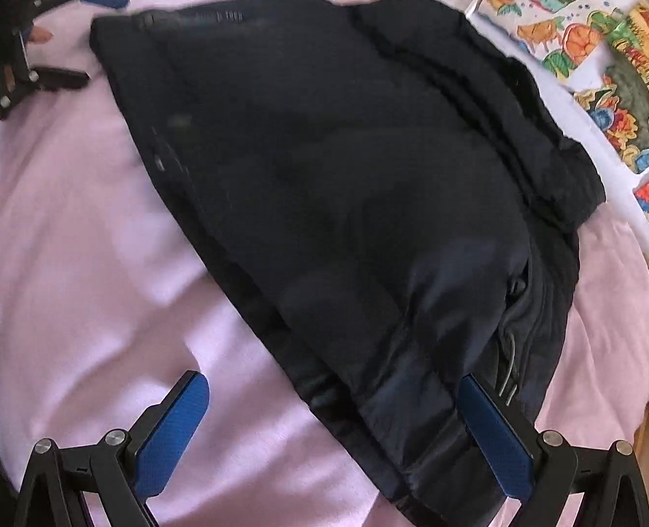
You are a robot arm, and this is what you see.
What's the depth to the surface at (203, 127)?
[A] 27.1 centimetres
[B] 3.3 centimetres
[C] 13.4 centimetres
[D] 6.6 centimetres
C
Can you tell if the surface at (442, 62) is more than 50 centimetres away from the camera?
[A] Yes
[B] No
B
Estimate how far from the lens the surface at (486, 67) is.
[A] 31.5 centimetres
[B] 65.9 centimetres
A
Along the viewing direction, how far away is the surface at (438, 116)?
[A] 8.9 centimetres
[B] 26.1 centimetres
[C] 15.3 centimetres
B
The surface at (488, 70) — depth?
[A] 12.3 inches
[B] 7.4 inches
A
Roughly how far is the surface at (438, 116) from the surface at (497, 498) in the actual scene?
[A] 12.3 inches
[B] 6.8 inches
A
